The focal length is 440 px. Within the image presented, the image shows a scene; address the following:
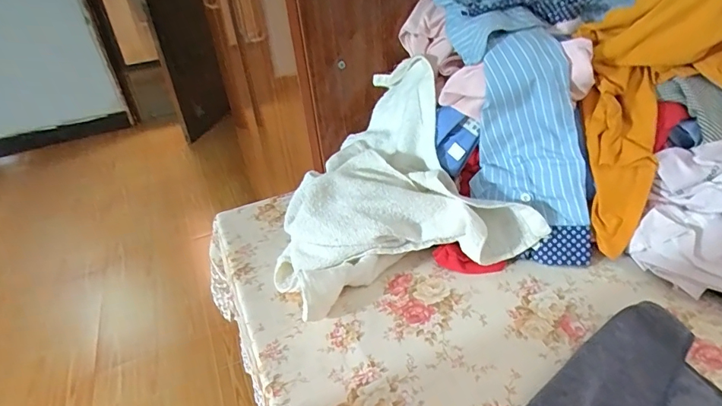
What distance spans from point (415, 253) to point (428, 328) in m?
0.114

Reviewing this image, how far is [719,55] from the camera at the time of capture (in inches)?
19.52

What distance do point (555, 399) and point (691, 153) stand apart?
344mm

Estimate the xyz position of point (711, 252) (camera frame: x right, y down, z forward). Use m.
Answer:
(0.359, 0.051, 0.452)

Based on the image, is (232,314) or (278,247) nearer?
(278,247)

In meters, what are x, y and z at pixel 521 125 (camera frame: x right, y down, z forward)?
(0.193, -0.093, 0.530)

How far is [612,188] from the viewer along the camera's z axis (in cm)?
49.9

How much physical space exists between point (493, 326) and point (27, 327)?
5.622ft

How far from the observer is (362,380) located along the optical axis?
416mm

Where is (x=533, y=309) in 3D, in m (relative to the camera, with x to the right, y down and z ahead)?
(0.181, 0.112, 0.463)

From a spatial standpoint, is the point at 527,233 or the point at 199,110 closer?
the point at 527,233

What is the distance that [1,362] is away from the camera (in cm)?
142.8

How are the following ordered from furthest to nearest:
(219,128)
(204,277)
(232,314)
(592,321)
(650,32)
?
(219,128), (204,277), (232,314), (650,32), (592,321)

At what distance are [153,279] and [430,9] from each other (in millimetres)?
1471

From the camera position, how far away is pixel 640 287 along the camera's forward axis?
471mm

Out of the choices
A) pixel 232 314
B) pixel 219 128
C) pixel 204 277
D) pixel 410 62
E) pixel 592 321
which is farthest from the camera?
pixel 219 128

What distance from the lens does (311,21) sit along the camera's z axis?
623mm

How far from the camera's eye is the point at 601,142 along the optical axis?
0.505m

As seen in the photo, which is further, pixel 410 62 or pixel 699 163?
pixel 410 62

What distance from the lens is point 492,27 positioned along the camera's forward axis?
20.26 inches

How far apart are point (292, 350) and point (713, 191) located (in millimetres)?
480

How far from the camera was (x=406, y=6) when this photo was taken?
0.695m

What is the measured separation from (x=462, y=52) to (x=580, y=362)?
0.388 meters
